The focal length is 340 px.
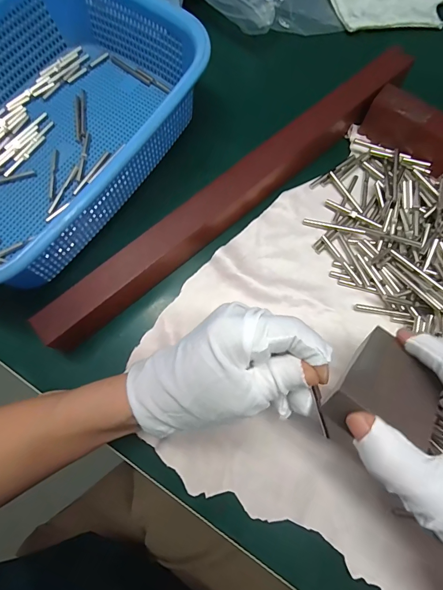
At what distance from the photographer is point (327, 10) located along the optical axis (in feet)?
1.220

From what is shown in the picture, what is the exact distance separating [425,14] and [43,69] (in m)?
0.408

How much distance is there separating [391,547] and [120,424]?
20.7cm

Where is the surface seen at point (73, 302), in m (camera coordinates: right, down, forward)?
(-0.110, 0.005, 0.250)

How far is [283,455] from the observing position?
252mm

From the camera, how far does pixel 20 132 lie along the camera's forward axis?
330 mm

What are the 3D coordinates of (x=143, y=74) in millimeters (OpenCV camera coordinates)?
(-81, -228, 347)

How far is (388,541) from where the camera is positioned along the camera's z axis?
0.775ft

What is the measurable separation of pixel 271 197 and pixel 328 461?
22.6 centimetres

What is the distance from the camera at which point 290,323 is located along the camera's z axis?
0.585ft

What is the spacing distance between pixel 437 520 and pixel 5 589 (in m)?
0.255

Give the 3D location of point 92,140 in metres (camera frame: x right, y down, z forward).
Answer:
(-0.127, -0.152, 0.330)

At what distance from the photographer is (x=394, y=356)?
0.207m

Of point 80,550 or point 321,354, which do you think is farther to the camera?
point 80,550

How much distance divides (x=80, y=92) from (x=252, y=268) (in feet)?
0.833

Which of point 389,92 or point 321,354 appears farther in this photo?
point 389,92

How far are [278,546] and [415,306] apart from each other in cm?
20.8

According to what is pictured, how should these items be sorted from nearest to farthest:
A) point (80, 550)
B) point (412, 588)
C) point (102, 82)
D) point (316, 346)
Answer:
point (316, 346)
point (412, 588)
point (80, 550)
point (102, 82)

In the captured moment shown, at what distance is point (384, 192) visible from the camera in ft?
0.967

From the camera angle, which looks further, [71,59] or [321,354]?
[71,59]

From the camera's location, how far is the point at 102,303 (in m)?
0.252

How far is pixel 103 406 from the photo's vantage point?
209mm

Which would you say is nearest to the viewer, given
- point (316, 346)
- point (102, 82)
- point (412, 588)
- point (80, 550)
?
point (316, 346)
